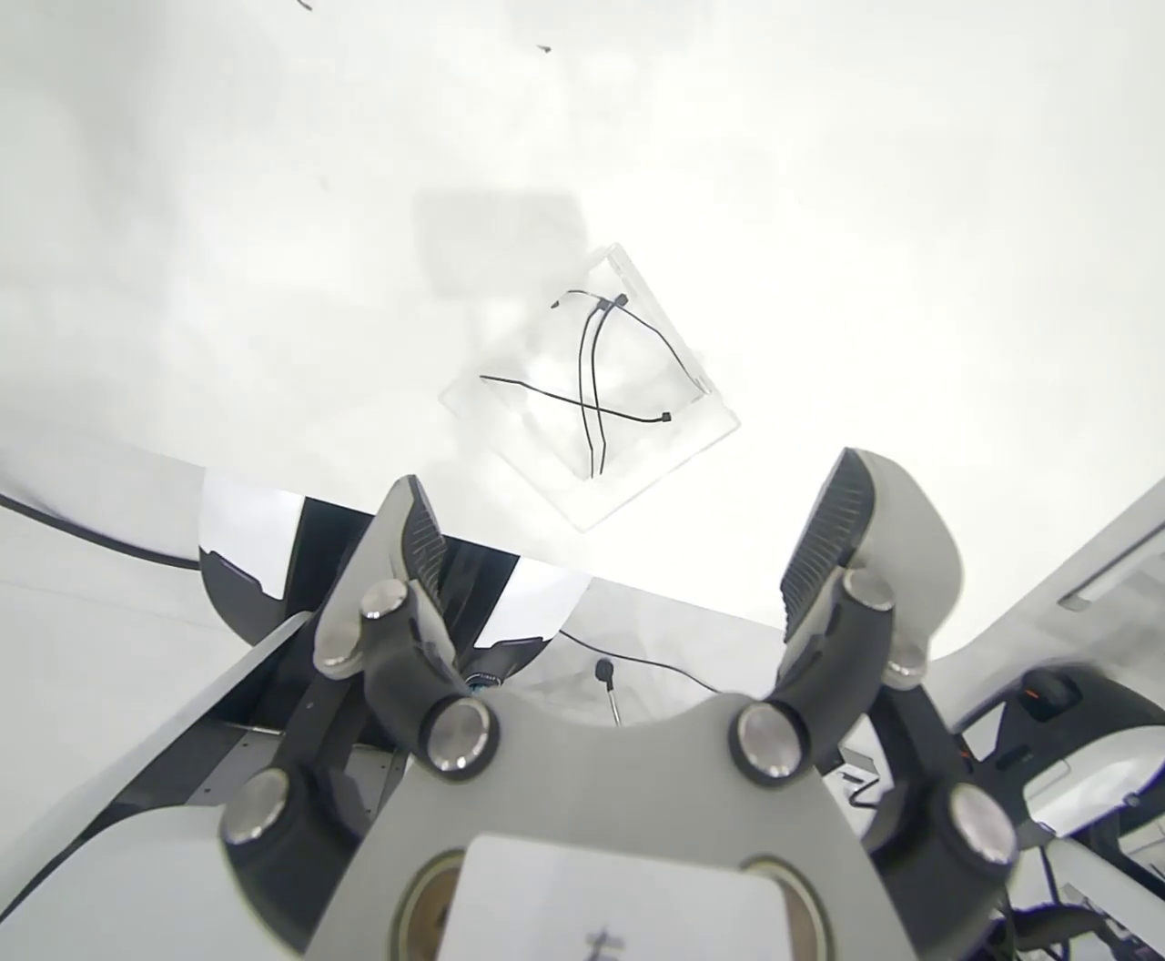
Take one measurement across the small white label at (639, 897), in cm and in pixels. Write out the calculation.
Physical size: about 3.5 cm
Edges: (454, 897), (783, 897)
Apparent size = 783 - 454 = 329 px
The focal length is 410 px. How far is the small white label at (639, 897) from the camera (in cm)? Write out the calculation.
Depth = focal length * physical size / apparent size = 410 * 3.5 / 329 = 4.4 cm
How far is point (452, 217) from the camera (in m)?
0.171
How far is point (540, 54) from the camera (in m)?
0.150
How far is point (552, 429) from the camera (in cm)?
22.1
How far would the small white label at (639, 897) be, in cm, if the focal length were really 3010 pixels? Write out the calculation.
Depth = focal length * physical size / apparent size = 3010 * 3.5 / 329 = 32.0 cm
